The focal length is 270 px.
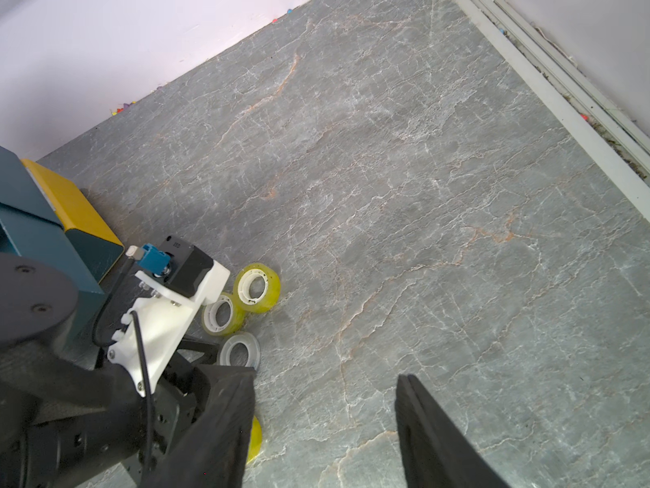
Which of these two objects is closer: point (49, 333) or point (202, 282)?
point (49, 333)

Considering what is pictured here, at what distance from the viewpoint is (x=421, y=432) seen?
75mm

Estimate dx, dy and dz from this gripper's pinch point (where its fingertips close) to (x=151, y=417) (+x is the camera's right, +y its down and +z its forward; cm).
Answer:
(-10.1, 4.6, 6.5)

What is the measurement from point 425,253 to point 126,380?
254 millimetres

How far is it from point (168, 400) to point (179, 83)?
48.9 cm

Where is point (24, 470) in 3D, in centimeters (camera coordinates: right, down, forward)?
(-12.5, 8.8, 11.4)

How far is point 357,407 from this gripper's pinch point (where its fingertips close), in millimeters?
175

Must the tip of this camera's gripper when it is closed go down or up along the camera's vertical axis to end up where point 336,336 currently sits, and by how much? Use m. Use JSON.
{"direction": "down", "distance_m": 0.035}

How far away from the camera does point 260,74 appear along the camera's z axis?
42.1 cm

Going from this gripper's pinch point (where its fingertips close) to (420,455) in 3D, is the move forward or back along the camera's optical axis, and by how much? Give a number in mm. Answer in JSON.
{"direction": "back", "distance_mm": 21}

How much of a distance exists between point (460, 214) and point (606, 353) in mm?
146

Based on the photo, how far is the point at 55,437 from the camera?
0.412ft

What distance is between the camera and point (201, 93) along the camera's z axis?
44.5 centimetres

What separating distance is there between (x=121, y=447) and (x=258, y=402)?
0.134 m

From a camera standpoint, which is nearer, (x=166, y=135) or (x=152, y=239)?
(x=152, y=239)

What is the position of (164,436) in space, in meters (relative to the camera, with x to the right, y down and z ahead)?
(-0.097, 0.109, 0.167)

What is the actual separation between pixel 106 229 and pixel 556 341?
1.711 ft

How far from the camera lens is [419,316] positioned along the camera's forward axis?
0.255 m

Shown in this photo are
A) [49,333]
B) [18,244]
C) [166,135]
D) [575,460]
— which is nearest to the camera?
[49,333]

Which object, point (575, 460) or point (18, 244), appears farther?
point (18, 244)

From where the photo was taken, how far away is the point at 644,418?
0.650ft

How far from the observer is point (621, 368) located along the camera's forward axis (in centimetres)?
20.9

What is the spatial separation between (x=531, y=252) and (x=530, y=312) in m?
0.051

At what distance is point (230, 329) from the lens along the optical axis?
290 mm

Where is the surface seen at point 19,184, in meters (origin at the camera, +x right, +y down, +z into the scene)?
(-0.351, -0.063, 0.306)

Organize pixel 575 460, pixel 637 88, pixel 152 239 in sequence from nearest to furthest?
pixel 575 460, pixel 637 88, pixel 152 239

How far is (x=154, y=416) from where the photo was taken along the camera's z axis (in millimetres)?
167
